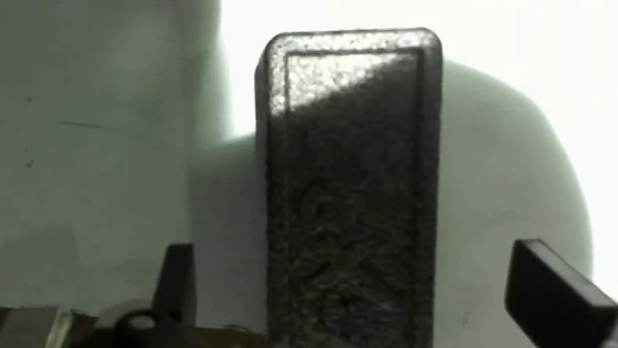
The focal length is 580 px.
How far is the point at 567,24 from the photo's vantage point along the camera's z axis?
18.9 cm

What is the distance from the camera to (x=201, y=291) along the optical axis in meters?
0.20

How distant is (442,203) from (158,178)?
98 millimetres

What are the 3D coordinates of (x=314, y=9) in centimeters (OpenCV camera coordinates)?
(0.2, -5.3, 19.2)

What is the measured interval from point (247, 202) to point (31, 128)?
8.3 cm

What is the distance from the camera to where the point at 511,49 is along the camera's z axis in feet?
0.63

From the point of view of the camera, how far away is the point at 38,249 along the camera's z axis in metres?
0.20

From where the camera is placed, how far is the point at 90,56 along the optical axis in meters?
0.20

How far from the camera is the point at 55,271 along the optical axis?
20.5 cm

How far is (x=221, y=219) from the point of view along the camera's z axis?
0.664 ft

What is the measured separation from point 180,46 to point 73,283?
94 millimetres

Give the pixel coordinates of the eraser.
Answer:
[350, 155]

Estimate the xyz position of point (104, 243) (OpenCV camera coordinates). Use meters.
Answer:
(-0.075, 0.025, 0.204)

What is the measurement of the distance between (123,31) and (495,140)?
12.8 cm

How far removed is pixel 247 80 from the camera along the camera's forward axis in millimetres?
196
